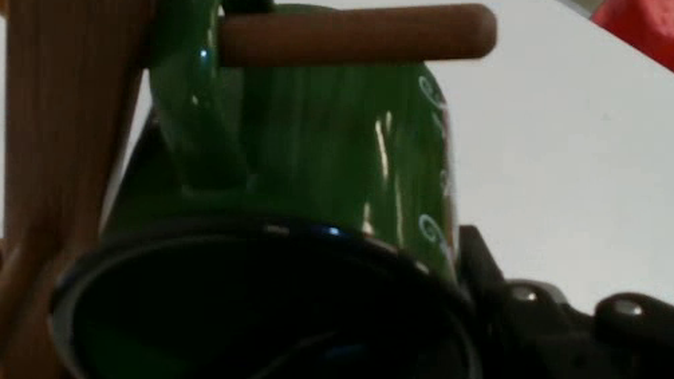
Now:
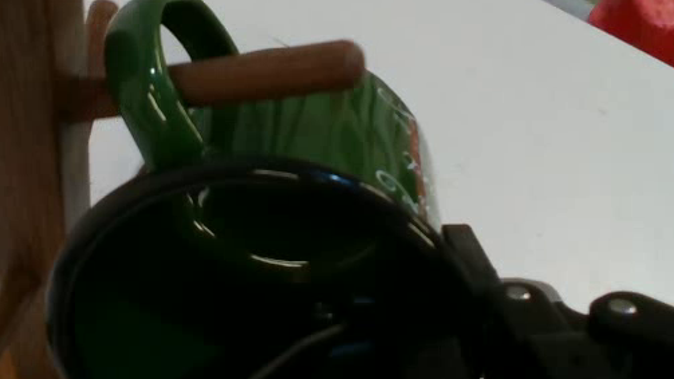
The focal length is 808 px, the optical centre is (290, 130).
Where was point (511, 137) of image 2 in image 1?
[513, 134]
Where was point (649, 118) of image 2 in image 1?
[651, 125]
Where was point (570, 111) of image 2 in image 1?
[573, 112]
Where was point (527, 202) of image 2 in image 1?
[526, 202]
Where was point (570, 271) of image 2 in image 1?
[565, 274]
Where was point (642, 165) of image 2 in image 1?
[642, 172]
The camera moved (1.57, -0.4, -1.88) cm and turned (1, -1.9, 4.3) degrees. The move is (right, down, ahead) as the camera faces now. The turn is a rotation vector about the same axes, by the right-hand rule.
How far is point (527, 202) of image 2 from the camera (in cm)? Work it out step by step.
In image 1: (526, 202)
Lens distortion: small
Without the rotation = (526, 202) rotated by (-1, 1.9, -4.3) degrees = (561, 198)
Disparity in x = 561 - 527 = 34 px
Pixels from centre = 561 - 290 = 271 px
Depth = (focal length * move right - pixels from centre * move ahead) / disparity = (808 * 1.57 - 271 * (-1.88)) / 34 = (1268.56 - (-509.48)) / 34 = 1778.04 / 34 = 52.3 cm
